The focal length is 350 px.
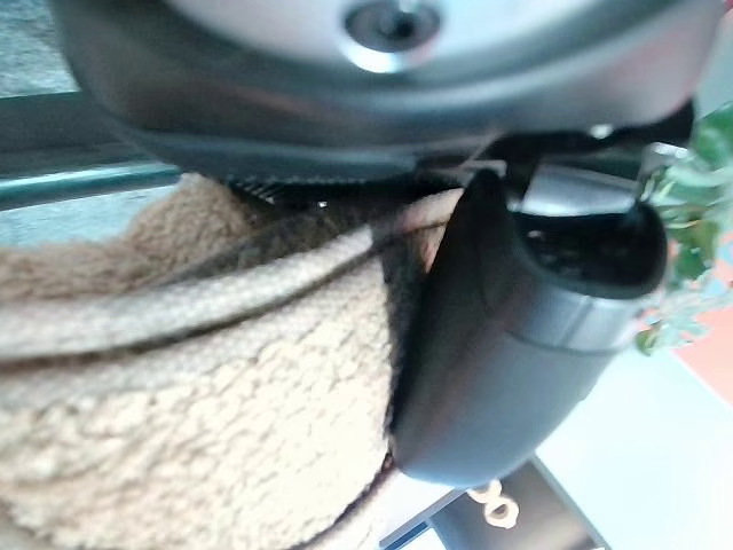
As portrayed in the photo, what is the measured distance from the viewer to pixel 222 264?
5.9cm

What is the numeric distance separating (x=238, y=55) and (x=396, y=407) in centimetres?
7.0

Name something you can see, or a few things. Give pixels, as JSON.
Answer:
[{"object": "cloth", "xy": [173, 401]}]

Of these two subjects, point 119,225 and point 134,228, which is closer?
point 134,228

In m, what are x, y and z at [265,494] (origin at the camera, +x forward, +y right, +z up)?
(0.069, -0.024, -0.041)

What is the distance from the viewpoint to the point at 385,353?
0.243 feet

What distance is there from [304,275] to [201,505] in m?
0.046

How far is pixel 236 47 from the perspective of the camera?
41 millimetres

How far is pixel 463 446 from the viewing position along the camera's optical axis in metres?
0.070

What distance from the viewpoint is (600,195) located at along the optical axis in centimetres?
5.3

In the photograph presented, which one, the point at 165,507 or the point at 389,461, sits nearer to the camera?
the point at 165,507

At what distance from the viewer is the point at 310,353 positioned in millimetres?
65

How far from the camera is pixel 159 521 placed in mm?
61

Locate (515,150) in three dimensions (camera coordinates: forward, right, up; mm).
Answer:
(55, 21, 22)

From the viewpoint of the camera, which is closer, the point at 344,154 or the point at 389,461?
the point at 344,154

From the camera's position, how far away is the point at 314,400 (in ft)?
0.223

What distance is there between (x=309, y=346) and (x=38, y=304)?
0.127ft
